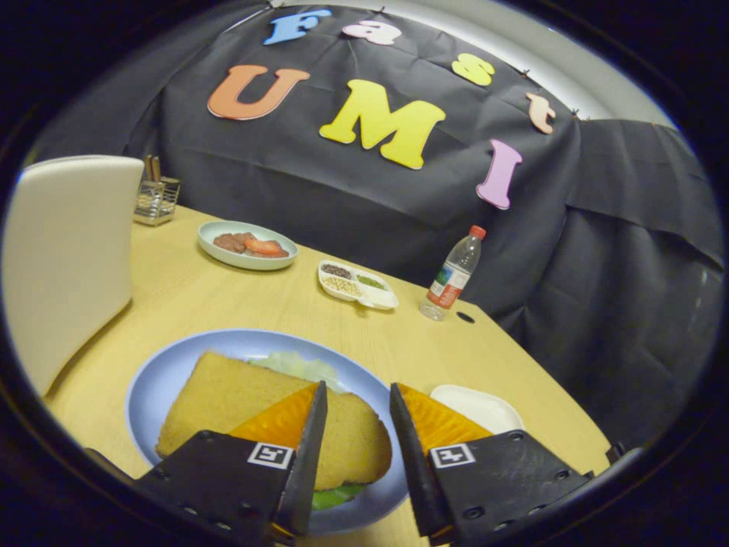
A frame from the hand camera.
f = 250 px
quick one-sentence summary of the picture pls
A fisheye view from a two-fingered gripper over a table with a sandwich on a blue plate, other dishes and a plastic bottle, in front of a black cloth with colourful letters reading "Fast UMI".
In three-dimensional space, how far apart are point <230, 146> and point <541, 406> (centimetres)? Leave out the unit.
107.8
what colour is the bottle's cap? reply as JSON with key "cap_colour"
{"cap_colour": "red"}
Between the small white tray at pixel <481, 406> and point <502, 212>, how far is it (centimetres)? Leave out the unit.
83.5
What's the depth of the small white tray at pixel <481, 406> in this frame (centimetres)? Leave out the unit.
22.7
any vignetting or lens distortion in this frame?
yes, dark corners and fisheye distortion
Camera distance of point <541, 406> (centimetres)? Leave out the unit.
26.4
